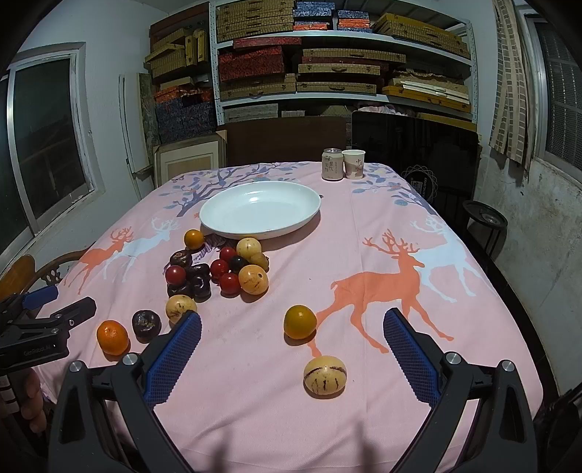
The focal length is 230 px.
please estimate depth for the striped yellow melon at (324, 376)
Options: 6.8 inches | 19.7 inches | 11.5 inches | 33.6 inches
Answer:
6.8 inches
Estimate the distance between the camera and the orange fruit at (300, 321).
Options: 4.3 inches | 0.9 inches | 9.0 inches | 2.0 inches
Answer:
9.0 inches
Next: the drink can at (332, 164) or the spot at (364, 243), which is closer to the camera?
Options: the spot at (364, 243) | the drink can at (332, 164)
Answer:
the spot at (364, 243)
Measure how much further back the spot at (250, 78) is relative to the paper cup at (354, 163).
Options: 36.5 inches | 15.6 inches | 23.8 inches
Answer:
23.8 inches
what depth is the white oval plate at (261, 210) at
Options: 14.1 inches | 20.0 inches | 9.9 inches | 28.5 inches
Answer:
20.0 inches
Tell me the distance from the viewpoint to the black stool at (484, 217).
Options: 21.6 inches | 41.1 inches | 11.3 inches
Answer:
41.1 inches
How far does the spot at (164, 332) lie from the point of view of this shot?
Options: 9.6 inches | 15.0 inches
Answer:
9.6 inches
